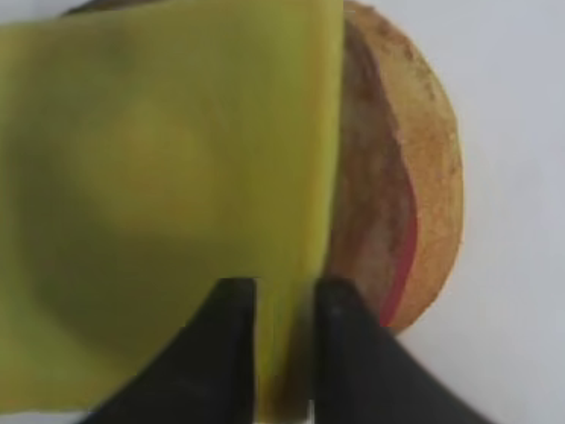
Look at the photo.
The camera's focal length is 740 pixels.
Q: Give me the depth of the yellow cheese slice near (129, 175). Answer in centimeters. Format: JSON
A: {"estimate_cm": 14}
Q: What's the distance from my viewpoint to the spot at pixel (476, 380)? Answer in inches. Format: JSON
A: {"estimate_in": 7}
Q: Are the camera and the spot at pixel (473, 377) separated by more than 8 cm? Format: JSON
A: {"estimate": true}
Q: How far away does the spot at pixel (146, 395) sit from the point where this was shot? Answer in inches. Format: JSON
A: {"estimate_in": 3}
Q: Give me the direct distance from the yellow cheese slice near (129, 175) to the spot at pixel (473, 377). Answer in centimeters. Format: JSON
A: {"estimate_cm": 10}
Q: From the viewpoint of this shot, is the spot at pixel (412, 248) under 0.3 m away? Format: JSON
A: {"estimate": true}
